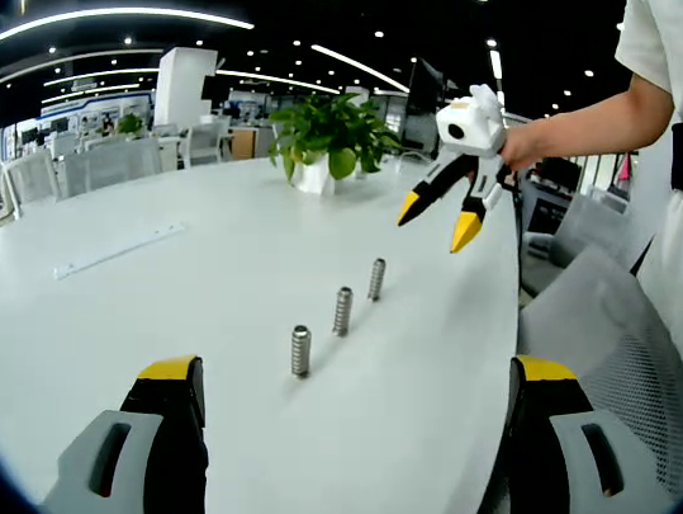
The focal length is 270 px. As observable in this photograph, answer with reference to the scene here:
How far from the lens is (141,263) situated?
341 millimetres

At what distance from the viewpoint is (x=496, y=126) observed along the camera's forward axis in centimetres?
24.9

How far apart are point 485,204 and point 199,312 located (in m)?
0.36

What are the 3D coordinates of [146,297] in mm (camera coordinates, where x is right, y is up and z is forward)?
(-253, -55, 279)

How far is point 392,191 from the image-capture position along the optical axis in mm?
925

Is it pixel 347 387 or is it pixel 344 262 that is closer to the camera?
pixel 347 387

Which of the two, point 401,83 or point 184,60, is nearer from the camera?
point 184,60

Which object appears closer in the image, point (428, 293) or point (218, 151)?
point (428, 293)

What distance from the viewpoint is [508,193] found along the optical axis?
1.42 metres

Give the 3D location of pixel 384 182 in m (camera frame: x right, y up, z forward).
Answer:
(0.173, 0.301, 1.047)

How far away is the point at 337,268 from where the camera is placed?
1.356ft

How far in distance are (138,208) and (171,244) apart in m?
0.26

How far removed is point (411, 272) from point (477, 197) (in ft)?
0.59

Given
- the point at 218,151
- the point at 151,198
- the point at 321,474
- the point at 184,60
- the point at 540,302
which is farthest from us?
the point at 184,60

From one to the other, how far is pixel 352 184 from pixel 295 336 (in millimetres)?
805

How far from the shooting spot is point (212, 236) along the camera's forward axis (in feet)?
1.48

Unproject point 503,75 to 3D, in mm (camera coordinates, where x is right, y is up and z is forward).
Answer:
(3059, 3431, 3547)

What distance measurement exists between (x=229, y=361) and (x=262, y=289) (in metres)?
0.12

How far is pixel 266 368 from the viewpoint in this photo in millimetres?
233

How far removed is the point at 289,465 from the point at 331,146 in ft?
2.16

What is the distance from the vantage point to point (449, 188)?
328mm

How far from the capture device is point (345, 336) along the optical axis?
28.5 centimetres

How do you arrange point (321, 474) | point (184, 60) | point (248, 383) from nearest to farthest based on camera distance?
point (321, 474) < point (248, 383) < point (184, 60)
